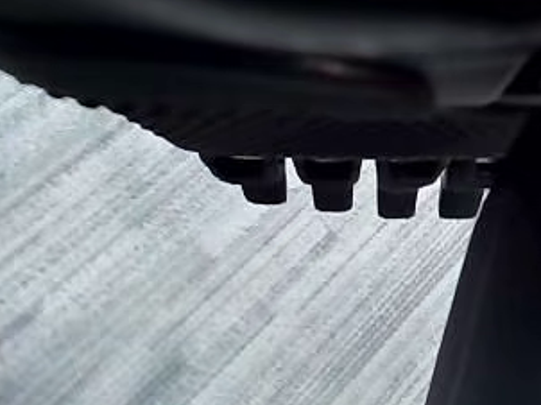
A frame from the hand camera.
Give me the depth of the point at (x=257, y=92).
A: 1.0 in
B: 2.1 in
B

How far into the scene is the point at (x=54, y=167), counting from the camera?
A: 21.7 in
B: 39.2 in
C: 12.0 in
A

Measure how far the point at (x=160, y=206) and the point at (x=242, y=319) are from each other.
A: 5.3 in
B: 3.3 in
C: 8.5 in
A

